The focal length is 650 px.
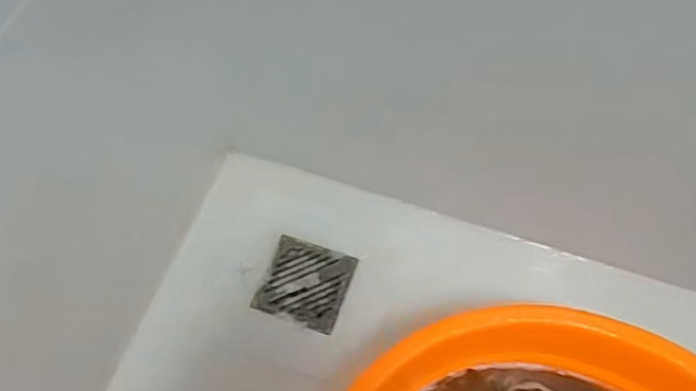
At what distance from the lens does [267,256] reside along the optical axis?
72.8 cm

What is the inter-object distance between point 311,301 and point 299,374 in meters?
0.080

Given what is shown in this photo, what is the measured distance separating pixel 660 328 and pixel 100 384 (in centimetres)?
62.3

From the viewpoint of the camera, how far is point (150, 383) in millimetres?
652

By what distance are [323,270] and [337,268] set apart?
1.5 centimetres

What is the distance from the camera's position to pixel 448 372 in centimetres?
57.6

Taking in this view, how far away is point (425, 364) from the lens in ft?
1.867

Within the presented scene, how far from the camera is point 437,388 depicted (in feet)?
1.865

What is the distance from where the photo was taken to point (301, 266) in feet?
2.378

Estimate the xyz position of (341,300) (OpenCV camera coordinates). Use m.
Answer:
(-0.007, 0.115, 0.705)

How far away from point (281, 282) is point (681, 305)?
46.5 cm

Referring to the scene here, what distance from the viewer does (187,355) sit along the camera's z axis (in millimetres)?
671

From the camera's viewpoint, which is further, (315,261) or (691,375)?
(315,261)

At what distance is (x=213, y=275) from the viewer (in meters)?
0.707

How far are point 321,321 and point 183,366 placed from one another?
0.491ft

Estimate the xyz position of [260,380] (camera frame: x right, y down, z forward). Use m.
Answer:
(-0.091, 0.192, 0.667)

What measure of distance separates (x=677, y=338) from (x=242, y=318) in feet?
1.640

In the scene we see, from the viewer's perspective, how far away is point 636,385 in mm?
559

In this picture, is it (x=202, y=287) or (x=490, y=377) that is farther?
(x=202, y=287)

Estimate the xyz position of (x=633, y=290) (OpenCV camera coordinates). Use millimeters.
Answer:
(340, 113, 777)
